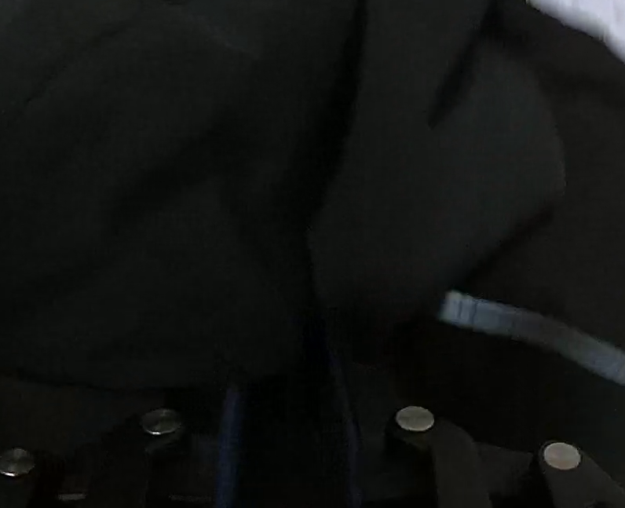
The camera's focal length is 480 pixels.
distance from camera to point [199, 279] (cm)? 11.2 centimetres
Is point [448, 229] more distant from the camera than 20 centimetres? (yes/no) No
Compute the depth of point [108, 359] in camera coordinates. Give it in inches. 4.5 inches
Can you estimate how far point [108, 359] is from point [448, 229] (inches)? 3.8 inches
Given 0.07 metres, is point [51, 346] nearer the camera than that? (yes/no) No
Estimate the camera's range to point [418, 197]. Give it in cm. 13.0 centimetres
